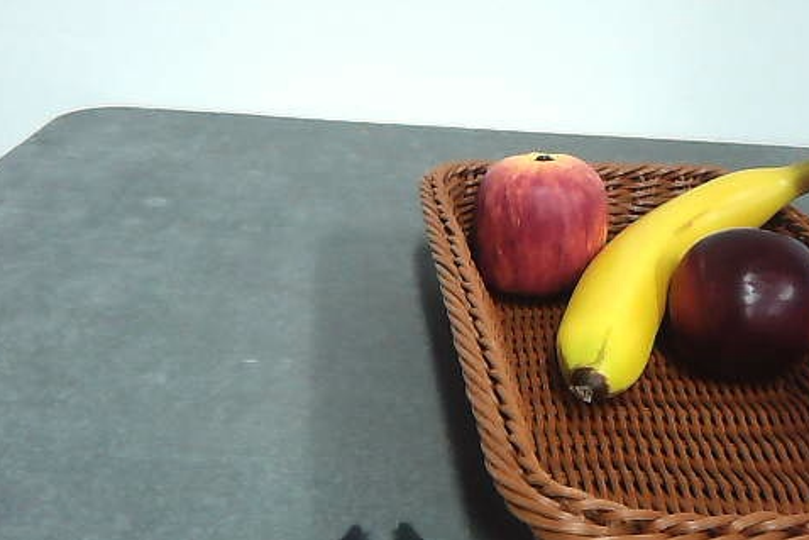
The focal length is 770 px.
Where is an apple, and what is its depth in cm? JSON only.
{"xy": [539, 224], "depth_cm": 37.2}
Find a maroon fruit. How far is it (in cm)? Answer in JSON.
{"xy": [745, 298], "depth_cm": 32.5}
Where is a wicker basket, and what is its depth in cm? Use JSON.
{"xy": [574, 513], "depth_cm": 20.9}
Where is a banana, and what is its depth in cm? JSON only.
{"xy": [638, 268], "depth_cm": 35.6}
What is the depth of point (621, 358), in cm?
31.4
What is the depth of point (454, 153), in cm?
64.8
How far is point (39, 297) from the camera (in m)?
0.405
